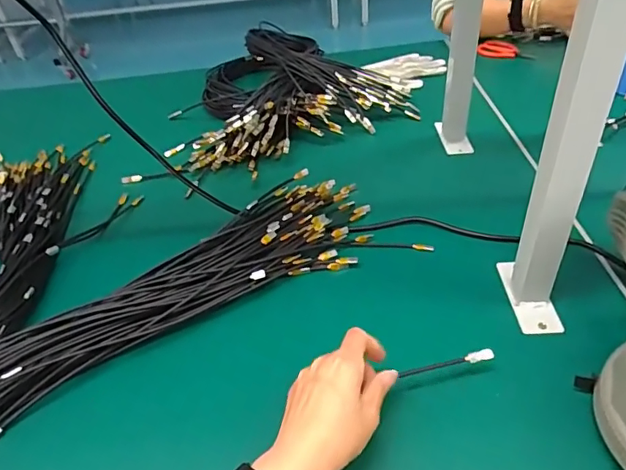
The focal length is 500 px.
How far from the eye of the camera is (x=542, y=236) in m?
0.449

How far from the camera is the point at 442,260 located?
57.3 cm

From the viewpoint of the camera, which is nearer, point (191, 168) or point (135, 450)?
point (135, 450)

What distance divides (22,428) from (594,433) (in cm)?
49.5

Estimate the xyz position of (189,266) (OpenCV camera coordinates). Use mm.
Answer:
(-139, 35, 559)

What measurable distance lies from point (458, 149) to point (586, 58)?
41.3cm

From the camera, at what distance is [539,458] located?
15.69 inches

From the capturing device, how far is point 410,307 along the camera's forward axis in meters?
0.542

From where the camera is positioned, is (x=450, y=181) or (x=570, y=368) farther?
(x=450, y=181)

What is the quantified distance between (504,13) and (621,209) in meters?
0.734

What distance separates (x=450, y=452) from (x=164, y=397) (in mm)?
286

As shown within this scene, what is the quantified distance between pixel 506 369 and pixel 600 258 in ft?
0.646

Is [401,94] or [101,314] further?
[401,94]

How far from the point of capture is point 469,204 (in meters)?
0.647

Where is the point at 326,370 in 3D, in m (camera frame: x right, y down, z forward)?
(0.010, 0.103, 0.380)

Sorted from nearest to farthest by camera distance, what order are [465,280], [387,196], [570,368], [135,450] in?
1. [570,368]
2. [135,450]
3. [465,280]
4. [387,196]

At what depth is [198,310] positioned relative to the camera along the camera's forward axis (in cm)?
52.3

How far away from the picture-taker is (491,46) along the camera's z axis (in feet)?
3.506

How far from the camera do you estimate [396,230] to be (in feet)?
2.019

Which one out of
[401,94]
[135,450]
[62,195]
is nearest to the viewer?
[135,450]

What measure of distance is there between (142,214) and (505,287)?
49.9 cm

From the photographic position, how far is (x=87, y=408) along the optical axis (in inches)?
18.59

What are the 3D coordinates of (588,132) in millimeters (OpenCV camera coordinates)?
(211, -79, 380)
